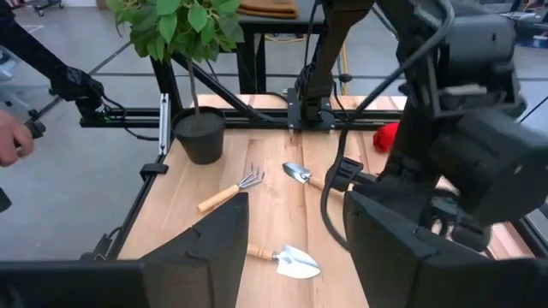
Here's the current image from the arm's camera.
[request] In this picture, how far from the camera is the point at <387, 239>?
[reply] roughly 7.3 centimeters
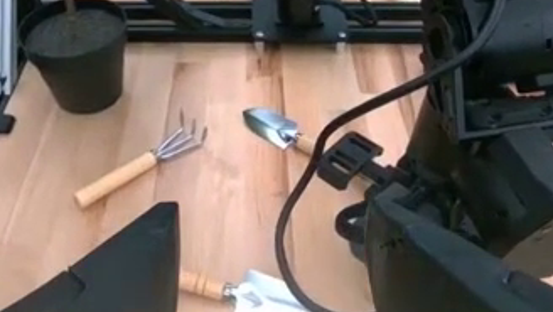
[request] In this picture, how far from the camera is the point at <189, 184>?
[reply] roughly 56.3 centimeters
